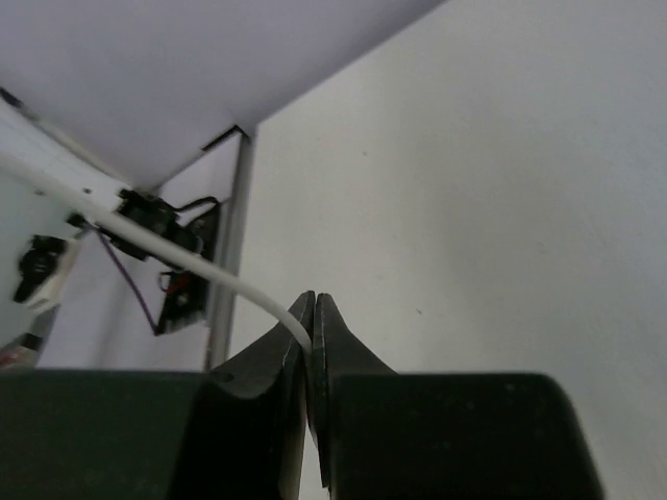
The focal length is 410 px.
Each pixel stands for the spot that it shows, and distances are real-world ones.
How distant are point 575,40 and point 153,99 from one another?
0.69m

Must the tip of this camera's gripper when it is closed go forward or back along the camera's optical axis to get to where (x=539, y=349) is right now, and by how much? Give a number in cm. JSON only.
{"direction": "forward", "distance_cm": 14.4}

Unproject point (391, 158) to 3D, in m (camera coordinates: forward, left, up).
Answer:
(0.505, -0.071, 0.120)

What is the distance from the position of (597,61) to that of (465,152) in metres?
0.15

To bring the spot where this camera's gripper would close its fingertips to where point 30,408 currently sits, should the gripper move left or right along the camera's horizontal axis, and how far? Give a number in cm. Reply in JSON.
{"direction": "left", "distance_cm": 1.7}

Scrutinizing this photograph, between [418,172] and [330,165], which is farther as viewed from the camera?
[330,165]

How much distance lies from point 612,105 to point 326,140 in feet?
1.20

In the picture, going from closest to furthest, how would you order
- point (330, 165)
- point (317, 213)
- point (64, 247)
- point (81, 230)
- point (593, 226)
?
point (593, 226)
point (317, 213)
point (330, 165)
point (64, 247)
point (81, 230)

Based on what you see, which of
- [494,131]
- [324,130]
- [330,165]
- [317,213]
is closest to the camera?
[494,131]

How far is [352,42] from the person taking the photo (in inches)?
27.70

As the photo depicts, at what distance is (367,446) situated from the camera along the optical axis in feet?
0.10

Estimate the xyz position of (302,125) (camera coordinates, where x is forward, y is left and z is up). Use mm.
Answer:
(683, 52, 219)

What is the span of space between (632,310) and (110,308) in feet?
2.49

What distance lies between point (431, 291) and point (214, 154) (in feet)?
2.01

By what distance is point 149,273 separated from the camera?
0.72 metres

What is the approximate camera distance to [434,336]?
1.134ft

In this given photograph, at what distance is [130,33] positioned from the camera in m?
0.67

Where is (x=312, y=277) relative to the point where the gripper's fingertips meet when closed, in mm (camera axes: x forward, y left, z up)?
(323, 19, -8)

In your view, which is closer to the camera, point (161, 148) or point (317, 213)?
point (317, 213)

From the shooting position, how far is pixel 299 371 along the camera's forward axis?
0.256ft

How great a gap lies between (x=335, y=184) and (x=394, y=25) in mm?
342

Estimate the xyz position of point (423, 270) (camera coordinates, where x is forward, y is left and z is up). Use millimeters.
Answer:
(389, -85, -13)

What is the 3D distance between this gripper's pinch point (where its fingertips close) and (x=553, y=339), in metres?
0.22

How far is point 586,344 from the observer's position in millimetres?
279

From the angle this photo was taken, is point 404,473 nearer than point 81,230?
Yes

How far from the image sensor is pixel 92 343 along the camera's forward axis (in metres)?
0.70

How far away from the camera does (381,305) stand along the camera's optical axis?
394mm
